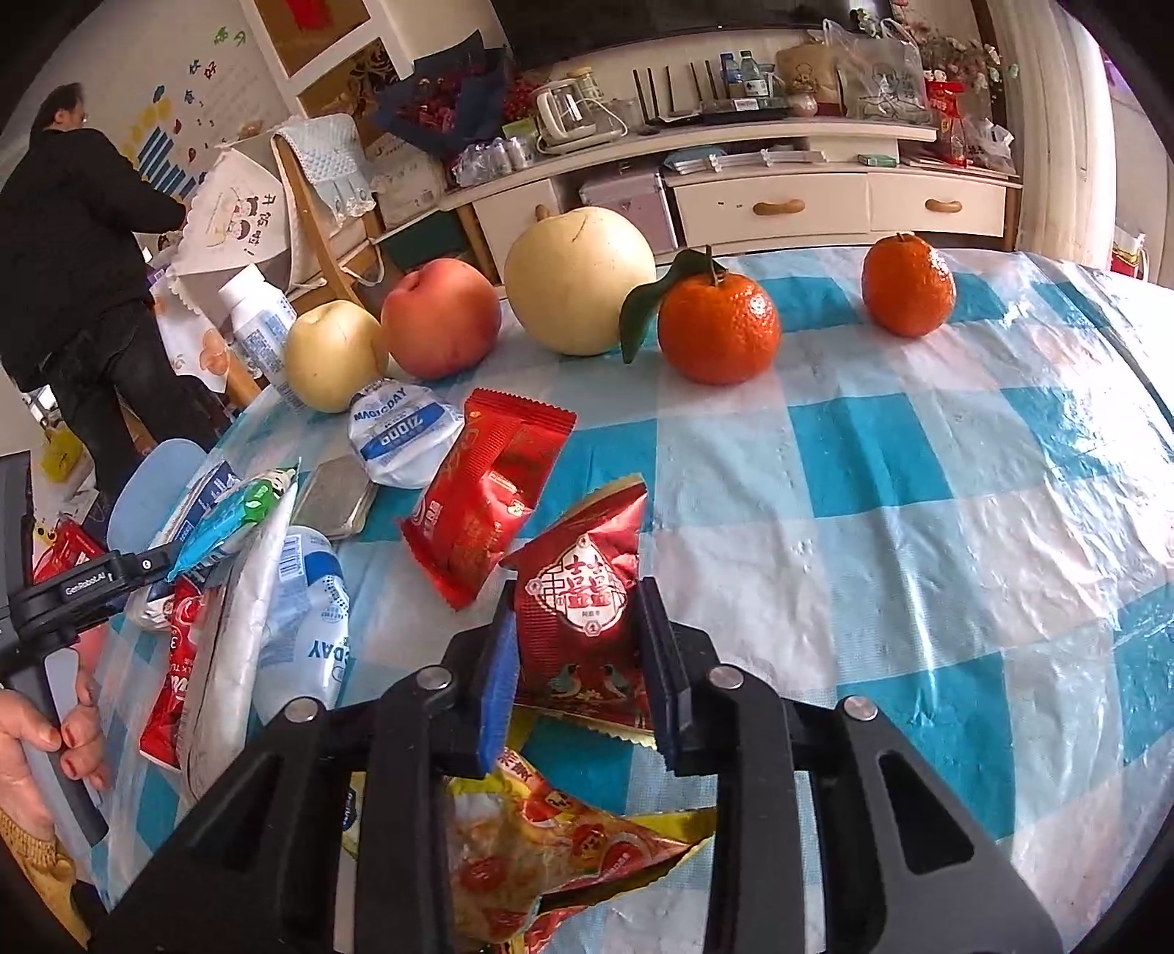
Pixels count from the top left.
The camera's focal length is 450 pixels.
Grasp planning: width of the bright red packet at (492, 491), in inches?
1.5 in
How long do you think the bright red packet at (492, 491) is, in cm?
7.7 cm
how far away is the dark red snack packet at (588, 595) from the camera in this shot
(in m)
0.109 m
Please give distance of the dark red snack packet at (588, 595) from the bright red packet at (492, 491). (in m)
0.064 m
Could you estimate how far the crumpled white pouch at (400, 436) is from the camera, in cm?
20.3 cm
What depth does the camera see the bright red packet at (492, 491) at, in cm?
15.8 cm
